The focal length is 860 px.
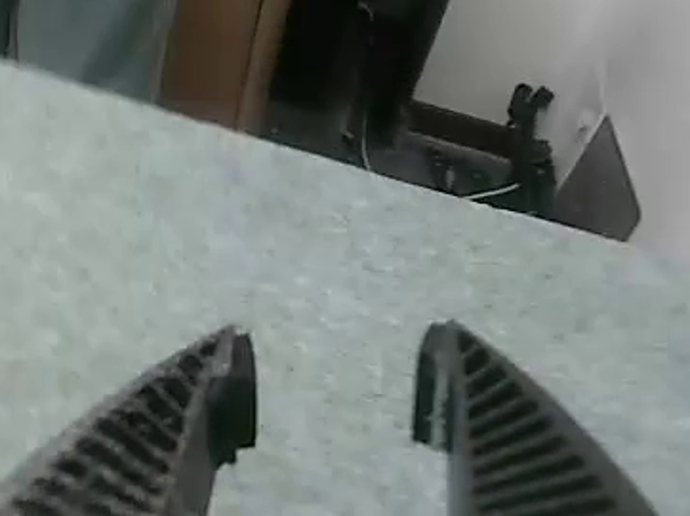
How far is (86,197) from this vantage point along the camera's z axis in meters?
0.460

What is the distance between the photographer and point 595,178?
4.721 ft

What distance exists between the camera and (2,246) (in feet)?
1.391

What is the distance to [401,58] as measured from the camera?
161.1 cm

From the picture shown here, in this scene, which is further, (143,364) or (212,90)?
(212,90)

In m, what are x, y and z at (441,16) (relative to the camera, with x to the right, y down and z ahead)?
(0.175, -0.440, 1.549)

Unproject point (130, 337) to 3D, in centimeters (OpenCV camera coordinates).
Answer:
(-10.0, 3.7, 40.5)

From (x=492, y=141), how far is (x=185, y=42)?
2.290 feet

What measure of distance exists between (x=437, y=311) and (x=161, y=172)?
6.84 inches

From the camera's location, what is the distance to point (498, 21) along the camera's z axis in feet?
5.359

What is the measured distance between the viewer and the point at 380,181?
0.530 meters

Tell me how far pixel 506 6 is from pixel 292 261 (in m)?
1.285

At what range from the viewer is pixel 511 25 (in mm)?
1635

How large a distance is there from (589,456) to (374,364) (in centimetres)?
33.1

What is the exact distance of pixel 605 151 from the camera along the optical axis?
1.416m

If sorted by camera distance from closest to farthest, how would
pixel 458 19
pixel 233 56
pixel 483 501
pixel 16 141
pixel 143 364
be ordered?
pixel 483 501
pixel 143 364
pixel 16 141
pixel 233 56
pixel 458 19

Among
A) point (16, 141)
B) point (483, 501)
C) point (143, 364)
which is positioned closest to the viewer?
point (483, 501)

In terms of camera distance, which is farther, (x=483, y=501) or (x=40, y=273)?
(x=40, y=273)

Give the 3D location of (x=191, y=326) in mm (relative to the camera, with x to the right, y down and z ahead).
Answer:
(-74, 33, 418)

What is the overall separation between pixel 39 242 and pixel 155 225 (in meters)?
0.060

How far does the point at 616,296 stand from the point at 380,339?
156 millimetres

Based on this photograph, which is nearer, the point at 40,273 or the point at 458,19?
the point at 40,273

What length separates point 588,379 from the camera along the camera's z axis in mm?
457
